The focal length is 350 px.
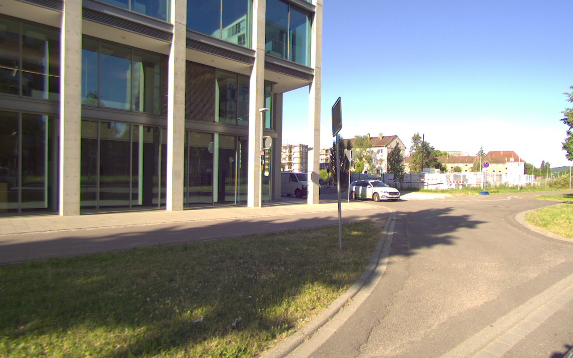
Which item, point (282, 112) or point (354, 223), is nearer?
point (354, 223)

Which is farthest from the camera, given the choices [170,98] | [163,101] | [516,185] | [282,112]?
[516,185]

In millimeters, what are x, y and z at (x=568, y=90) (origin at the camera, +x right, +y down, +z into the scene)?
(18960, -5754, 22943)

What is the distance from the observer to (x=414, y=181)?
3650 centimetres

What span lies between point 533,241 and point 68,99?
1464 cm

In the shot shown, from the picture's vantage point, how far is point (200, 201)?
19.6 meters

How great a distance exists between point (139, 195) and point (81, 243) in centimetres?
991

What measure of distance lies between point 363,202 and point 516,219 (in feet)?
34.2

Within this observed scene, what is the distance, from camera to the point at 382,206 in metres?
19.1

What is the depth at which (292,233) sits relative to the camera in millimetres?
10095

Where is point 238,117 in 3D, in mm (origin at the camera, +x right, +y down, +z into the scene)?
(-2553, -3181, 18839)

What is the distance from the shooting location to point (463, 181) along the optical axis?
33107 mm

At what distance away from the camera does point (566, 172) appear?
64.1m

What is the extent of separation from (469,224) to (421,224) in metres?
1.59

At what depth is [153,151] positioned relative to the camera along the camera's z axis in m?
17.6

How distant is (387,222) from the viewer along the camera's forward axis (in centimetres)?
1270

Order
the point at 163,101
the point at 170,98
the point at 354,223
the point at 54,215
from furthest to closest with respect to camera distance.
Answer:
the point at 163,101
the point at 170,98
the point at 54,215
the point at 354,223

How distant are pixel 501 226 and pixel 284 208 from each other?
9.09 meters

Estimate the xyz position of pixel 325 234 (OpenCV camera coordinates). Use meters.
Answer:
(0.99, 1.36, 8.88)

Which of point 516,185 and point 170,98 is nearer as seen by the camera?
point 170,98

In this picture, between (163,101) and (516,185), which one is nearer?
(163,101)

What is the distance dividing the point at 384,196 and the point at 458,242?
15.4 metres

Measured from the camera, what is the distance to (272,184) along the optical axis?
20548 mm
